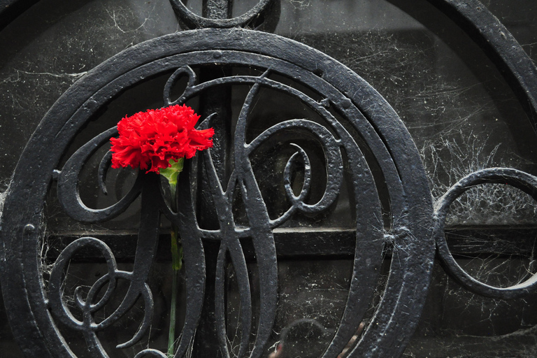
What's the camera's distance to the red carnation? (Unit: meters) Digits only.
0.460
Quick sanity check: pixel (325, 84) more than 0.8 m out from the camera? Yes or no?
No.
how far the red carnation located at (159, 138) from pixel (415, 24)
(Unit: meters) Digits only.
0.233
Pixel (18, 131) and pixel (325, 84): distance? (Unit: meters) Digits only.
0.259
